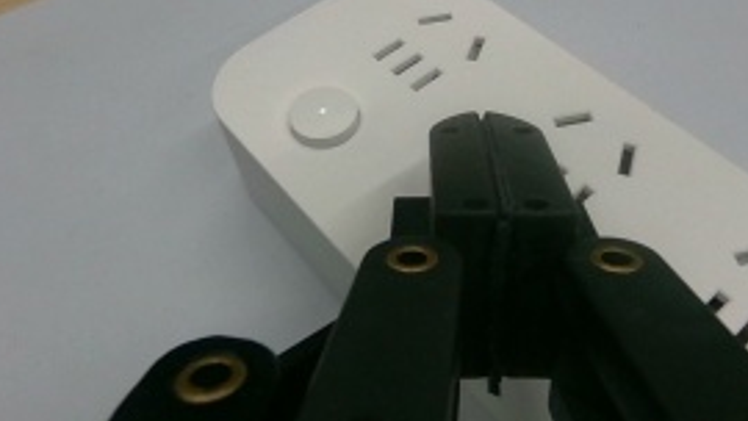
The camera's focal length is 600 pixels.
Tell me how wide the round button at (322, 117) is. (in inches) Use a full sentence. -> The real width of the round button at (322, 117) is roughly 0.6 inches.
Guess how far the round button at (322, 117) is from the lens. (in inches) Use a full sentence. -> The camera sees the round button at (322, 117) at a depth of 4.8 inches.
